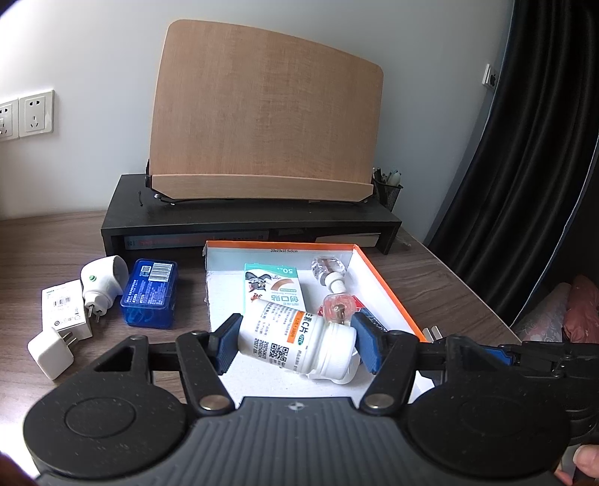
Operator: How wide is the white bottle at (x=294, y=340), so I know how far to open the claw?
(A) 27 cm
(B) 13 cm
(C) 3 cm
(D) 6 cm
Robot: C
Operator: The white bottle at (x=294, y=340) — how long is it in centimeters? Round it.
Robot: 5 cm
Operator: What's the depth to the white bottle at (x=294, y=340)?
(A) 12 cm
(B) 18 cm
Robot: A
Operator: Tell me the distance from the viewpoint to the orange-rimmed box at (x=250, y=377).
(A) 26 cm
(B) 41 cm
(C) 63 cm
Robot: A
